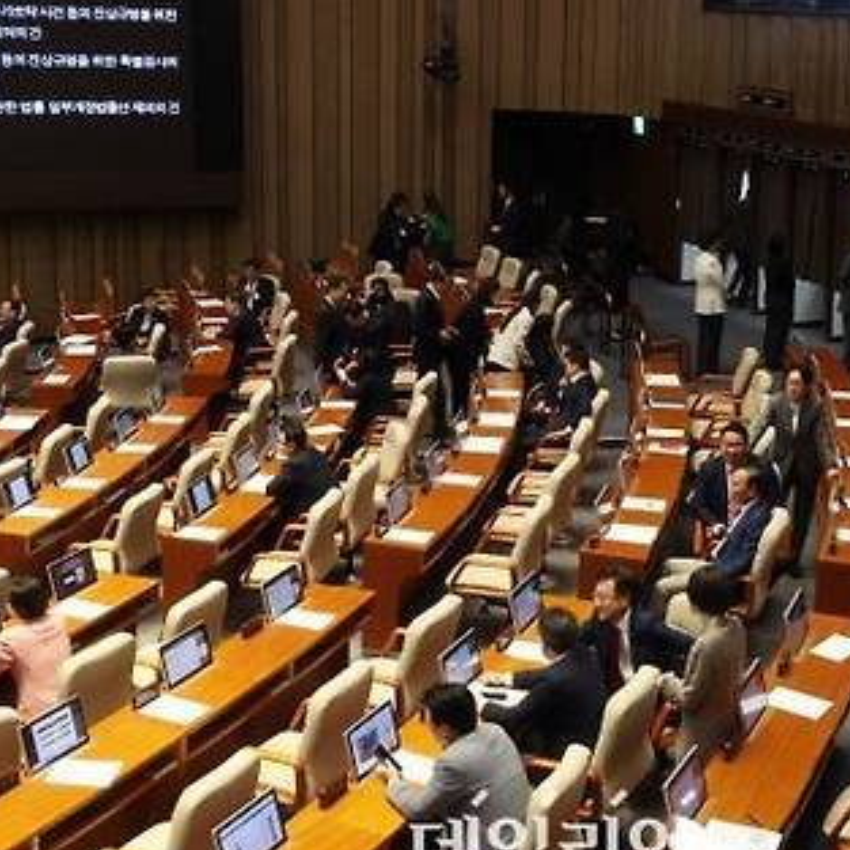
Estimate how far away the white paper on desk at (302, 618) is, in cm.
777.0
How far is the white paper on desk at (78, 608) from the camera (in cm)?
805.5
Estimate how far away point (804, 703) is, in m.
6.586
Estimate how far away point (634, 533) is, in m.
8.969
